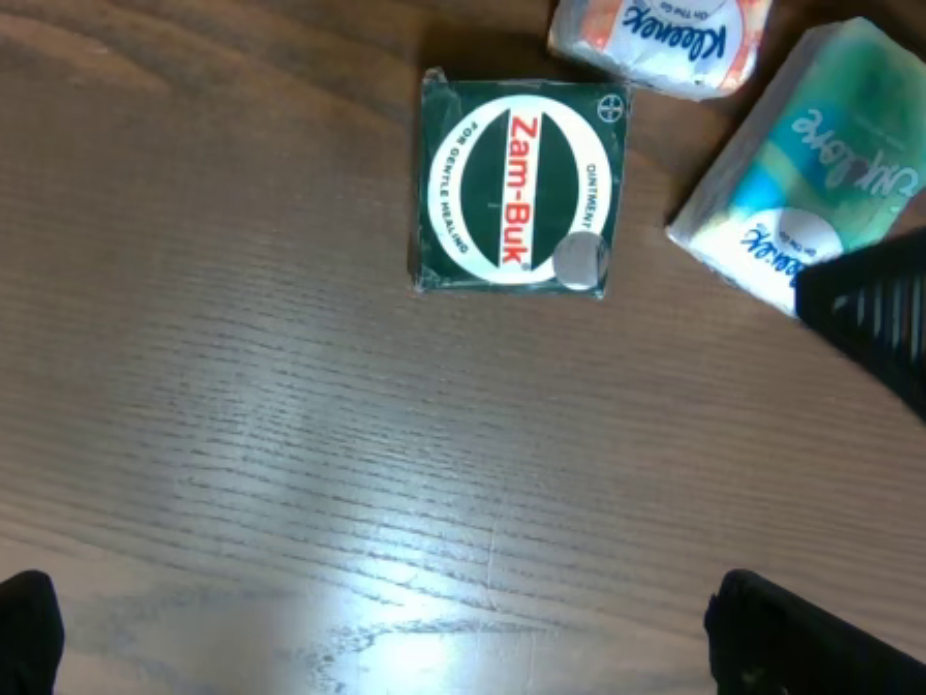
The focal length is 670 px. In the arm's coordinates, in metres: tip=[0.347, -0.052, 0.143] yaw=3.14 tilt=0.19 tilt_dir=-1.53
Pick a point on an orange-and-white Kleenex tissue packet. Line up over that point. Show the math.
Orange-and-white Kleenex tissue packet: pixel (676, 44)
Spot straight below the gripper: (378, 358)
Offset right in the picture ≈ 0.083 m
Offset up in the picture ≈ 0.098 m
Picture right, in the arm's axes = (cos(yaw), sin(yaw)) = (cos(3.14), sin(3.14)) = (-1.000, 0.002)
Picture up, in the arm's axes = (-sin(yaw), cos(yaw)) = (-0.002, -1.000)
Move = offset right × picture right + offset up × picture up = 0.083 × (-1.000, 0.002) + 0.098 × (-0.002, -1.000) = (-0.083, -0.098) m
Target = tip + move = (0.347, -0.052) + (-0.083, -0.098) = (0.264, -0.150) m
Distance to move = √((-0.083)² + (-0.098)²) = 0.128 m
Lined up to begin with (within 0.02 m)? 0.128 ≥ 0.02, so no
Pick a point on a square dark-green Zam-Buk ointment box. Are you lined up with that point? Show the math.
Square dark-green Zam-Buk ointment box: pixel (521, 158)
Spot straight below the gripper: (378, 358)
Offset right in the picture ≈ 0.043 m
Offset up in the picture ≈ 0.068 m
Picture right, in the arm's axes = (cos(yaw), sin(yaw)) = (cos(3.14), sin(3.14)) = (-1.000, 0.002)
Picture up, in the arm's axes = (-sin(yaw), cos(yaw)) = (-0.002, -1.000)
Move = offset right × picture right + offset up × picture up = 0.043 × (-1.000, 0.002) + 0.068 × (-0.002, -1.000) = (-0.043, -0.068) m
Target = tip + move = (0.347, -0.052) + (-0.043, -0.068) = (0.304, -0.120) m
Distance to move = √((-0.043)² + (-0.068)²) = 0.080 m
Lined up (within 0.02 m)? 0.080 ≥ 0.02, so no
